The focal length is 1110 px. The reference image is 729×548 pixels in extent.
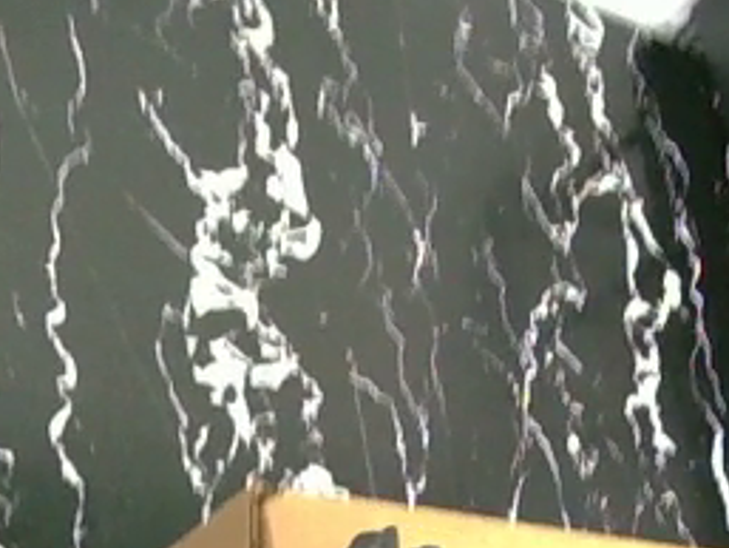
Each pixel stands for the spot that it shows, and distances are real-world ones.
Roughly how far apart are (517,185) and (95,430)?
0.847 feet

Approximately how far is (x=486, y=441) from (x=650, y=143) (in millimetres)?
245

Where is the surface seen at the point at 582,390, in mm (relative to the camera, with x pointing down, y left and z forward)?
(53, -100, 500)

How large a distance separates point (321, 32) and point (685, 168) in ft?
0.756

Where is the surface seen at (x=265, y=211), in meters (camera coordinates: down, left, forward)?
(-0.024, 0.040, 0.456)

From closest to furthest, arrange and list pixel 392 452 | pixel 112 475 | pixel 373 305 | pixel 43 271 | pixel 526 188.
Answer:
pixel 112 475 → pixel 43 271 → pixel 392 452 → pixel 373 305 → pixel 526 188

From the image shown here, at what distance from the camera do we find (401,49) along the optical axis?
1.808ft

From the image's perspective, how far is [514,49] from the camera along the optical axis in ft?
1.964

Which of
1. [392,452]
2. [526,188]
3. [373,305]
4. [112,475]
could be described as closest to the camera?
[112,475]

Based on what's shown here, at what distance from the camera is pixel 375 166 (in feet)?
1.647

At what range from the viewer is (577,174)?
574mm

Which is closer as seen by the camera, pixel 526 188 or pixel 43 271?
pixel 43 271

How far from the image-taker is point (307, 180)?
0.477 metres

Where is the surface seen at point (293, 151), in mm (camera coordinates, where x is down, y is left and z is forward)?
(-50, 29, 481)

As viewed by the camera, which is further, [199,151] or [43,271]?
[199,151]

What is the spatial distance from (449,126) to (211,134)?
130mm

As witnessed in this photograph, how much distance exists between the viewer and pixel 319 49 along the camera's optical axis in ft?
1.709

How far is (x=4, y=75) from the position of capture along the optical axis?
1.394ft

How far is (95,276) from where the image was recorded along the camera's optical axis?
15.80 inches

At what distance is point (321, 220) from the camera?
1.541 feet

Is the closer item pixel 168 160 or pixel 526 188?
pixel 168 160

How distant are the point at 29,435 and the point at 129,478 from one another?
35 millimetres

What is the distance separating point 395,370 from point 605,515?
11.4 cm
